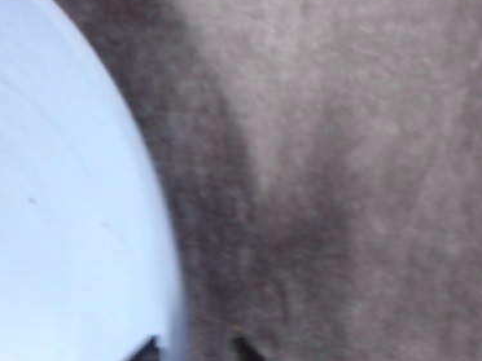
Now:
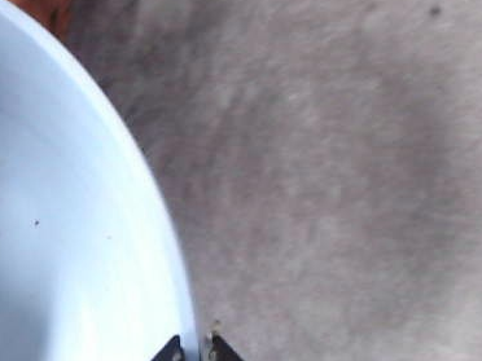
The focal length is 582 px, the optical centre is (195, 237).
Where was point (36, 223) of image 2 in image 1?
moved
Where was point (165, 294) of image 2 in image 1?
moved
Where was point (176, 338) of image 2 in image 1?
on the gripper
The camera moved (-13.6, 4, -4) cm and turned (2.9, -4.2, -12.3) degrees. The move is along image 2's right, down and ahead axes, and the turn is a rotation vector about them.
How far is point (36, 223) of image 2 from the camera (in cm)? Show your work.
Match in image 1: it moved, so can't triangulate
Estimated depth ≈ 17.0 cm
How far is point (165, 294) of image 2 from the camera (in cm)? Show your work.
Match in image 1: it moved, so can't triangulate
Estimated depth ≈ 14.5 cm
